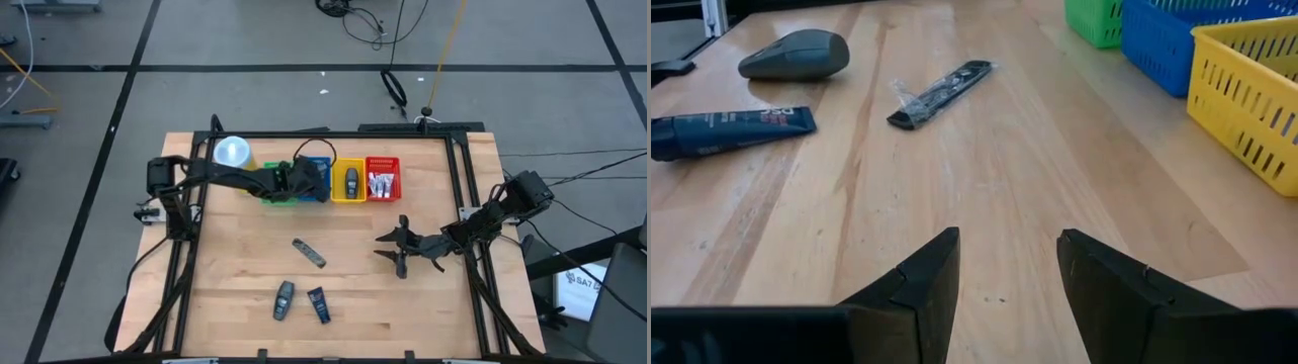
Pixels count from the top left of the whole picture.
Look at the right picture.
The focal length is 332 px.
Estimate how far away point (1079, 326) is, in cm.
9.0
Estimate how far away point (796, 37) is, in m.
0.290
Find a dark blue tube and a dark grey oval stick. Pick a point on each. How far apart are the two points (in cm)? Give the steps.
Dark blue tube: at (733, 131), depth: about 22.8 cm
Dark grey oval stick: at (797, 53), depth: about 28.8 cm
Gap across the image: about 7.9 cm
Depth gap = 28.8 - 22.8 = 6.0 cm
Total distance = sqrt(gap across the image^2 + depth gap^2) = sqrt(7.9^2 + 6.0^2) = 9.9 cm
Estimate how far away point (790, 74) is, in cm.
30.3
